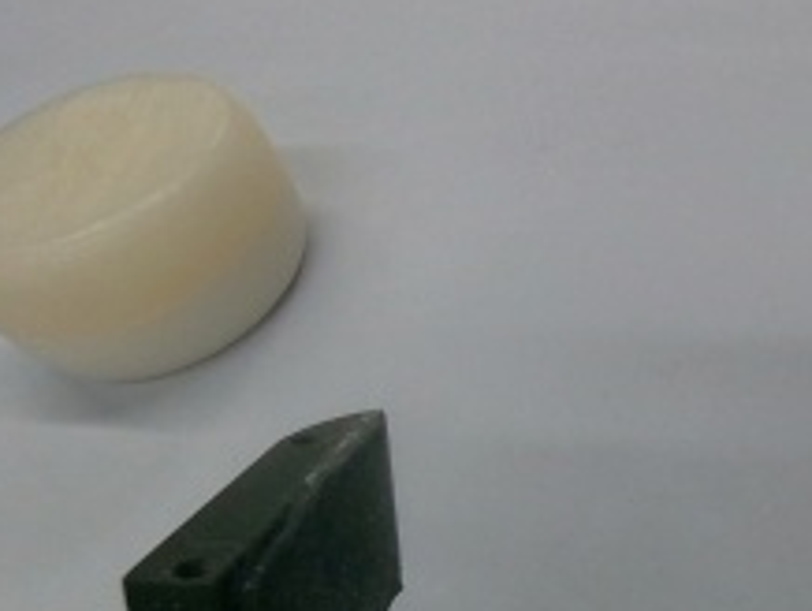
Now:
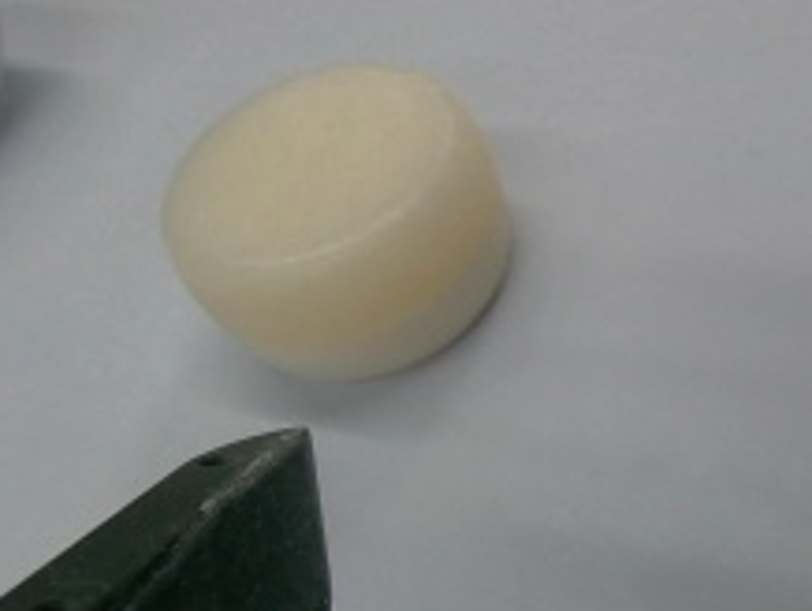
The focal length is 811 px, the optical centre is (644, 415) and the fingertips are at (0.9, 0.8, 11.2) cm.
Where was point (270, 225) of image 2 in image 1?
[32, 218]
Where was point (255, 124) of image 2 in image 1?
[28, 132]
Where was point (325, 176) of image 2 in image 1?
[92, 171]
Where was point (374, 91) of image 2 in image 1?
[148, 94]
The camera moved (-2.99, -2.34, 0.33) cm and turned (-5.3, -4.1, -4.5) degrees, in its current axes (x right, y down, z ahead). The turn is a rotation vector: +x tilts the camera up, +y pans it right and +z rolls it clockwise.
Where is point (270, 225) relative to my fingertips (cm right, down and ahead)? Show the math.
Match in image 1: (32, 218)
Lens distortion: small
Without the rotation = (32, 218) rotated by (5.3, 4.1, 4.5) degrees = (122, 104)
Disparity in x = 122 − 270 = -148 px
Pixels from centre = 122 − 644 = -522 px
Depth = (focal length × move right − pixels from centre × move ahead) / disparity = (811 × (-2.99) − (-522) × 0.33) / (-148) = (-2424.89 − (-172.26)) / (-148) = -2252.63 / (-148) = 15.2 cm
Right of the camera = (x − centre x) × depth / focal length = (270 − 644) × 15.2 / 811 = -7.0 cm
Down from the camera = (y − centre y) × depth / focal length = (225 − 415) × 15.2 / 811 = -3.6 cm
Offset = (right, down, depth) − fingertips = (-7.0, -3.6, 15.2) − (0.9, 0.8, 11.2) = (-7.9, -4.4, 4.0) cm
Between the fingers? no
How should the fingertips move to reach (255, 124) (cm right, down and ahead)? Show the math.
Match in image 1: (28, 132)
Lens distortion: small
Without the rotation = (28, 132) rotated by (5.3, 4.1, 4.5) degrees = (119, 16)
Disparity in x = 119 − 255 = -136 px
Pixels from centre = 119 − 644 = -525 px
Depth = (focal length × move right − pixels from centre × move ahead) / disparity = (811 × (-2.99) − (-525) × 0.33) / (-136) = (-2424.89 − (-173.25)) / (-136) = -2251.64 / (-136) = 16.6 cm
Right of the camera = (x − centre x) × depth / focal length = (255 − 644) × 16.6 / 811 = -8.0 cm
Down from the camera = (y − centre y) × depth / focal length = (124 − 415) × 16.6 / 811 = -6.0 cm
Offset = (right, down, depth) − fingertips = (-8.0, -6.0, 16.6) − (0.9, 0.8, 11.2) = (-8.9, -6.8, 5.4) cm
Between the fingers? no
